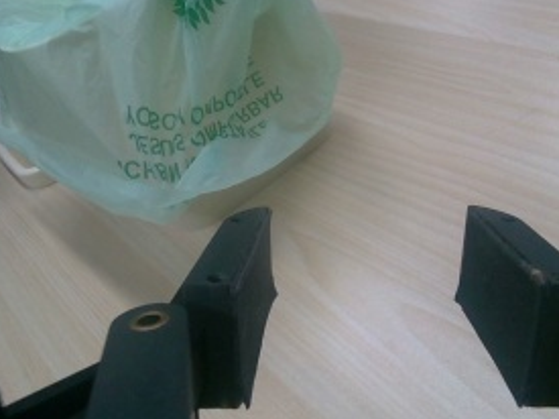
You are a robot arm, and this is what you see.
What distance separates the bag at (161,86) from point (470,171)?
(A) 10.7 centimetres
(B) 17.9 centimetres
B
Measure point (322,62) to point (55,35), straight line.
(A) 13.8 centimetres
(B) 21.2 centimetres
A
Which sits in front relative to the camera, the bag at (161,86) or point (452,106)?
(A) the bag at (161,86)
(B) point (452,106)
A
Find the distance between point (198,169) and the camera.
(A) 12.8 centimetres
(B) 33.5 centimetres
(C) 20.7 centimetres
C
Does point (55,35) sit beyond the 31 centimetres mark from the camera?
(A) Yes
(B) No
B
